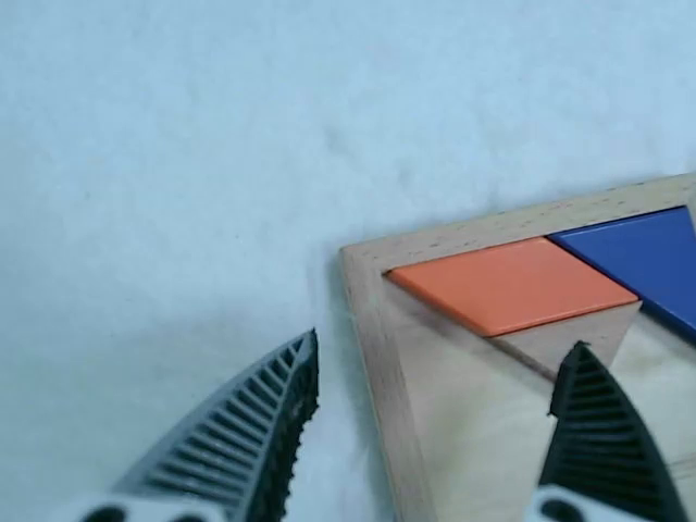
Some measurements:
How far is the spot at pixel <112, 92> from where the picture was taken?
15.1 cm
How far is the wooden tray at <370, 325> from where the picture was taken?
14.3 cm
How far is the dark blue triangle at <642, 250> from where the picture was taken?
15.0 cm
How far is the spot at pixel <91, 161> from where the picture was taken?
14.7 cm
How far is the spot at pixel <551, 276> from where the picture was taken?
14.6 cm
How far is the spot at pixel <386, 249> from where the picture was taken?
14.4 cm
